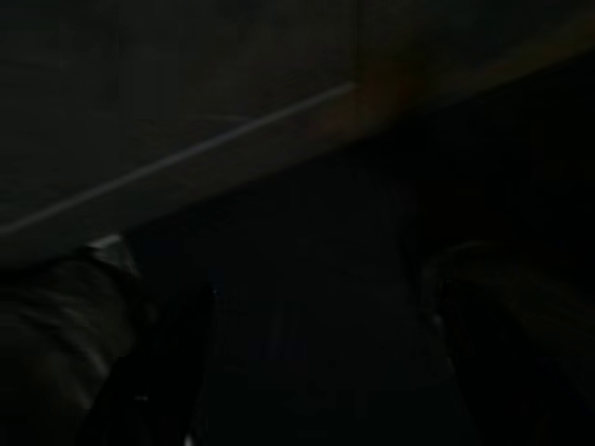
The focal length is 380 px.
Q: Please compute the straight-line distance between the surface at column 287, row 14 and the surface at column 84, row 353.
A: about 60.1 cm
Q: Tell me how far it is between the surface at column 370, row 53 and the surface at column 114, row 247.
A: about 62.5 cm
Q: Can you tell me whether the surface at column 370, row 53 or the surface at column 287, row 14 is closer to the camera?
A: the surface at column 287, row 14
